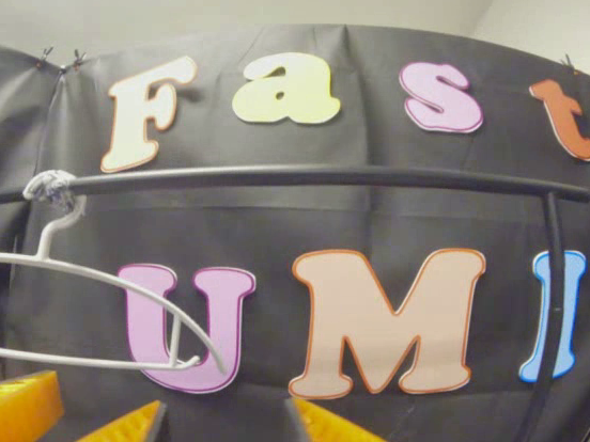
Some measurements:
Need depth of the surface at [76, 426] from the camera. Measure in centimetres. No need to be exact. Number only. 48
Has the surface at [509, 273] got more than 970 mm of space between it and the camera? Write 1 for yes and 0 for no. 0
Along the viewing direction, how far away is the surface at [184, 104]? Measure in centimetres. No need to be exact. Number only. 77
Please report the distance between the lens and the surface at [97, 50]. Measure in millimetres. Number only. 993
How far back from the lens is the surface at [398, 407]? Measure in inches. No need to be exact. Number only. 20
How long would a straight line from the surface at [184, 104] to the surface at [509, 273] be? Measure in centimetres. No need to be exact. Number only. 83
